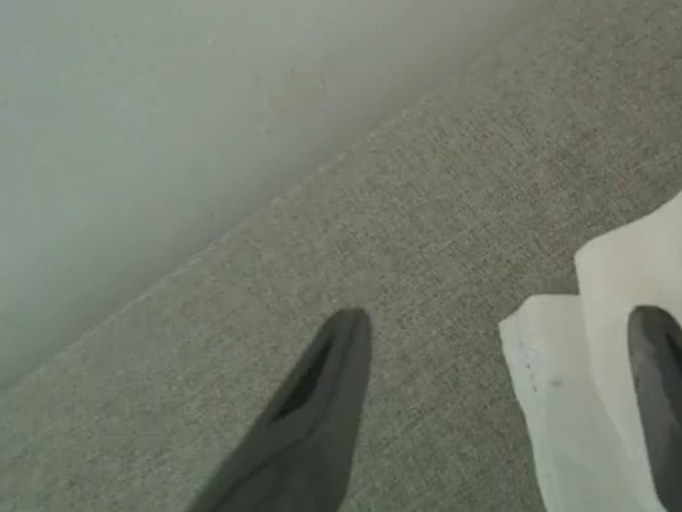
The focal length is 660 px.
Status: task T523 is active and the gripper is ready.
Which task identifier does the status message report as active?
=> The status message reports that task T523 is active.
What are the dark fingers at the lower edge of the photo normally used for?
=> They are normally used for grasping and holding objects.
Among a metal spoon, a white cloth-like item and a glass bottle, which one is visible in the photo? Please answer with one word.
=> Cloth
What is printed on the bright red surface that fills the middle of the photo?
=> The surface in the middle of the photo is not bright red but greyish-brown, and no print is visible on it.
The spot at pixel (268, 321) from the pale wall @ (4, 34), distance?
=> about 10.6cm
